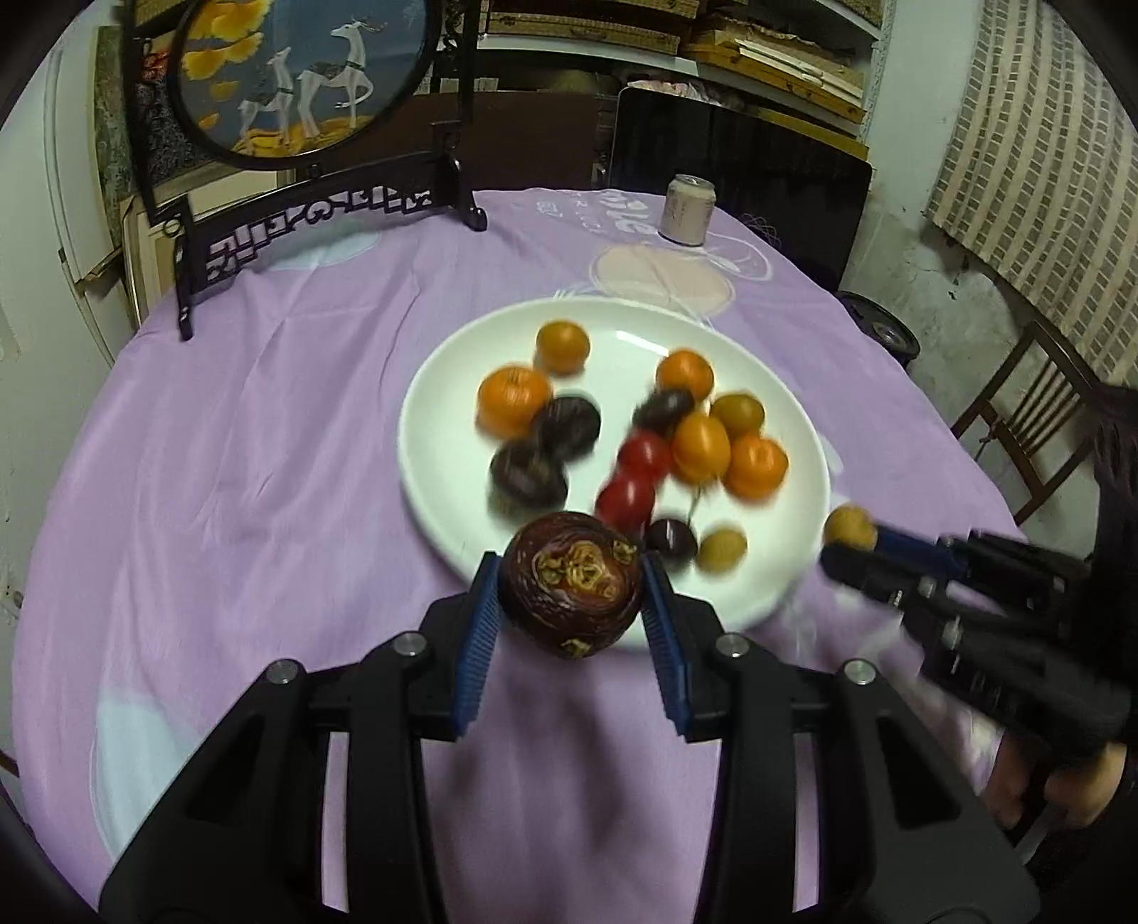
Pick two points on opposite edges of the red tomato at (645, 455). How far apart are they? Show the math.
Physical size: about 3.0 cm
Endpoints: (620, 449), (671, 462)
Size in the image = sqrt((671 - 620)^2 + (462 - 449)^2) = 53 px
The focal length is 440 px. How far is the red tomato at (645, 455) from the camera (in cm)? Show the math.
Distance from the camera = focal length * physical size / size in the image = 440 * 3.0 / 53 = 24.9 cm
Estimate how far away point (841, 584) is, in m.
0.14
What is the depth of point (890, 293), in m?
1.23
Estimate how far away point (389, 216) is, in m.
0.48
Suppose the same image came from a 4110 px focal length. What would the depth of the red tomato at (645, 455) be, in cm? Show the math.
Distance from the camera = focal length * physical size / size in the image = 4110 * 3.0 / 53 = 232.6 cm
